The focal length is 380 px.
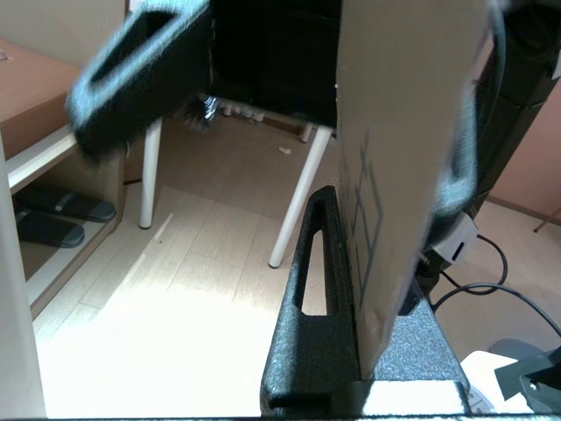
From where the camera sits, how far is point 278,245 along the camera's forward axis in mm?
1292

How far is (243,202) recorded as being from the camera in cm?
159.3

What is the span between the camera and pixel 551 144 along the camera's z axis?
1.93 m

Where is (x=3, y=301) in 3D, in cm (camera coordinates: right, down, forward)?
(-31.3, 10.3, 44.5)

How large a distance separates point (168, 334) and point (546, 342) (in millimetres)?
1444

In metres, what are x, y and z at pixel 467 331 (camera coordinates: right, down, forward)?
(0.702, 0.456, 1.369)

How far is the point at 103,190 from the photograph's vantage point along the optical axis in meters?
1.22

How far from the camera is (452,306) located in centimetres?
145.5

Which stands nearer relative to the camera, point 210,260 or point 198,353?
point 198,353

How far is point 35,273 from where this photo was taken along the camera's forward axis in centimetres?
101.3

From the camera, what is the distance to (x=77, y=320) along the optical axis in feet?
3.33

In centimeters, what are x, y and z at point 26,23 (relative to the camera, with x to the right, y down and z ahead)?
(-61.3, -45.3, 96.0)

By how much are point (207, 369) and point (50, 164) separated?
623mm

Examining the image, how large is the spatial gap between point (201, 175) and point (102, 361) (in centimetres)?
87.5

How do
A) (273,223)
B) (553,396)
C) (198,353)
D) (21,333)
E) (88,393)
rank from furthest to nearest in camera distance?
(273,223) → (198,353) → (88,393) → (21,333) → (553,396)

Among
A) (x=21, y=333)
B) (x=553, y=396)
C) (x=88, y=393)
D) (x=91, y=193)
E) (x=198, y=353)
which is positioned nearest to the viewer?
(x=553, y=396)

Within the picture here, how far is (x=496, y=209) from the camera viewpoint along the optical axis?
2.18m

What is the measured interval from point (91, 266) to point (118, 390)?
397mm

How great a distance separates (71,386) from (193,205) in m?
0.75

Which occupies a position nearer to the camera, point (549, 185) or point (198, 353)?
point (198, 353)

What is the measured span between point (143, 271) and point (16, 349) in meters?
0.69

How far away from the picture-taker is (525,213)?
2.20 m

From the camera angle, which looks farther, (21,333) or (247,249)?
(247,249)
